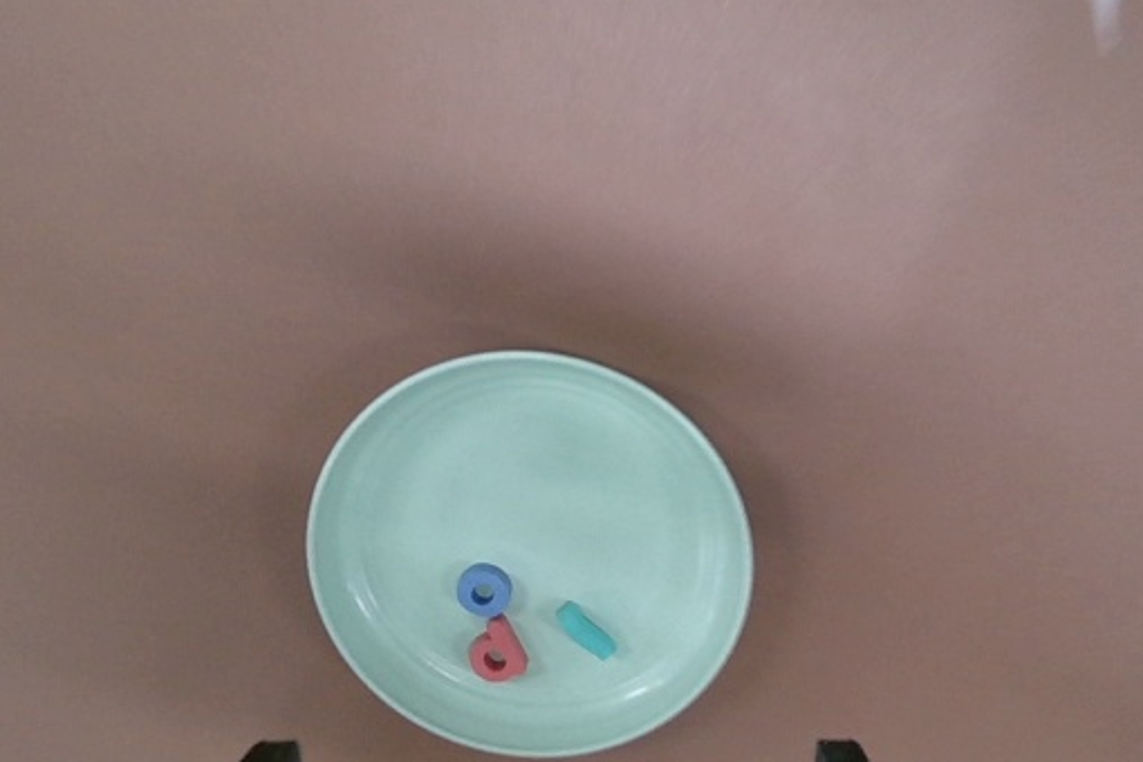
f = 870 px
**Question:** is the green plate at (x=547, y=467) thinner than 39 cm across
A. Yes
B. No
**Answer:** A

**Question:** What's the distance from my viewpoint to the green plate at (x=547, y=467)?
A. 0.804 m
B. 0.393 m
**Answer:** B

